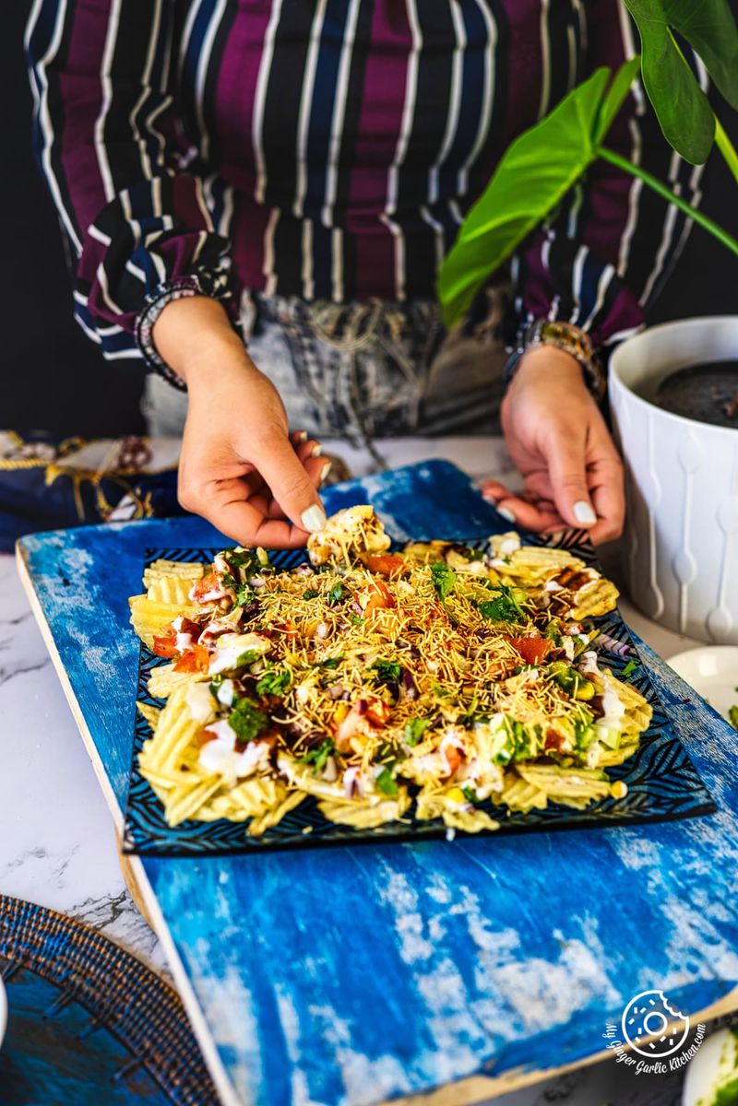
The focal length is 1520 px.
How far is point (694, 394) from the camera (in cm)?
88.0
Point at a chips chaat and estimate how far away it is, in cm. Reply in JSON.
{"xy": [383, 684], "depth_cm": 76.3}
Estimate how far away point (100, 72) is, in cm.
98.4
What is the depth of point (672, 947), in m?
0.69
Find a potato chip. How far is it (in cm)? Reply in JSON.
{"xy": [365, 809], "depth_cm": 71.6}
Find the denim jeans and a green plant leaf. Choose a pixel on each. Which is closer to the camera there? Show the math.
Denim jeans: pixel (367, 370), depth ≈ 115.3 cm
Green plant leaf: pixel (522, 193), depth ≈ 94.5 cm
Compare the depths: 94.5 < 115.3
Answer: green plant leaf
